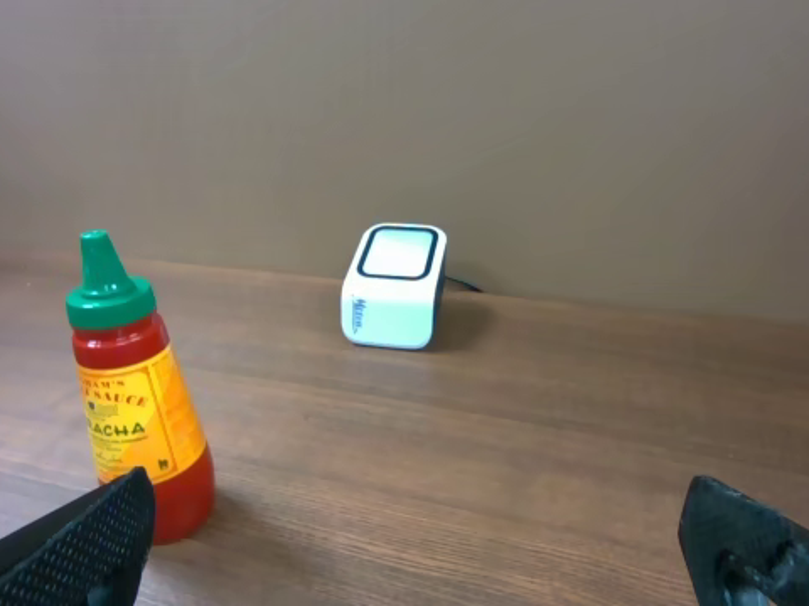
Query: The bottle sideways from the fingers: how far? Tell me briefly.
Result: Looks like 14.3 centimeters left.
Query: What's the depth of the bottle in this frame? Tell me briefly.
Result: It's about 28.3 centimeters away.
